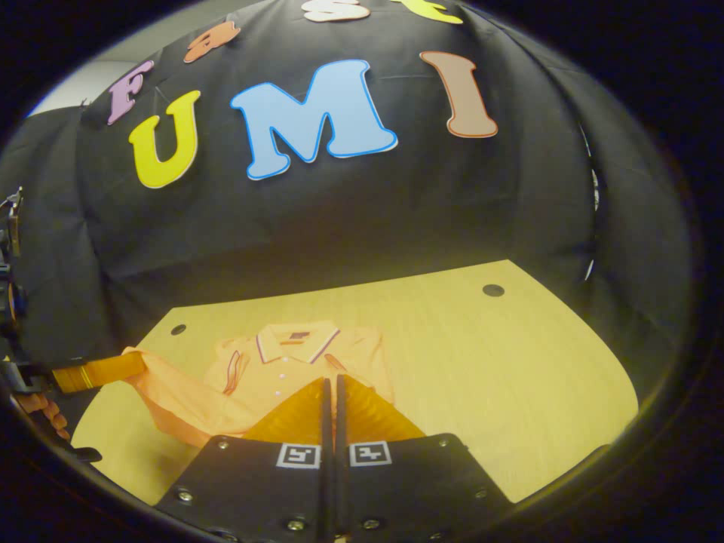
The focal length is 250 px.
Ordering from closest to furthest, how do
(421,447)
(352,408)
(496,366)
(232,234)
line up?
(421,447)
(352,408)
(496,366)
(232,234)

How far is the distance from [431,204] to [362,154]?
0.674 ft

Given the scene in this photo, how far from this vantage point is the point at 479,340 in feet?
1.275

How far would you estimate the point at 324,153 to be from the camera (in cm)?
45.9

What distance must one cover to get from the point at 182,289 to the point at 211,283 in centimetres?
11.7

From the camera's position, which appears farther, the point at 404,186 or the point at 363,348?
the point at 404,186

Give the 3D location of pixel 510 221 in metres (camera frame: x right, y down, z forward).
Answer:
(0.421, -0.159, 0.569)

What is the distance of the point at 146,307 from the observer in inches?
22.46

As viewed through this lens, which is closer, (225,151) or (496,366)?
(496,366)

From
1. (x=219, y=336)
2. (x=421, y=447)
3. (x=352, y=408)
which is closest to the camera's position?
(x=421, y=447)

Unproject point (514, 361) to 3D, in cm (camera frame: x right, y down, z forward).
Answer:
(26.7, 16.7, 32.2)

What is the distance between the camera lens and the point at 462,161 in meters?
0.478

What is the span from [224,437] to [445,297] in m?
0.531

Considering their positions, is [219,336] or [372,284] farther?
[372,284]

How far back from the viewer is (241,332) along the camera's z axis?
0.487 metres

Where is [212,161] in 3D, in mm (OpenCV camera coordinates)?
(-353, -313, 446)

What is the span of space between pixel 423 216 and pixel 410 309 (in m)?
0.248

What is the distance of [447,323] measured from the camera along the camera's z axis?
0.448 meters

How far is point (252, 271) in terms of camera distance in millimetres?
598

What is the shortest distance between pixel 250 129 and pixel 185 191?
0.827 feet

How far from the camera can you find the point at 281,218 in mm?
530

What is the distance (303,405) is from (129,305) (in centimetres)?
91.3

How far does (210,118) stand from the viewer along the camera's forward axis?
39.1 cm
